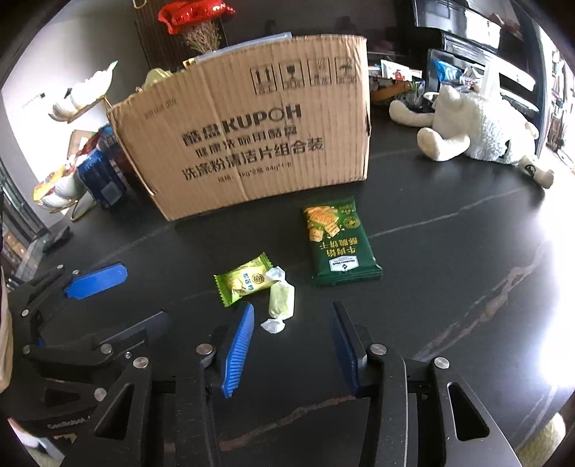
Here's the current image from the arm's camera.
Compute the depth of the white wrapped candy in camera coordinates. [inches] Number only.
6.0

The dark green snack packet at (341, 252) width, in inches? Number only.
1.8

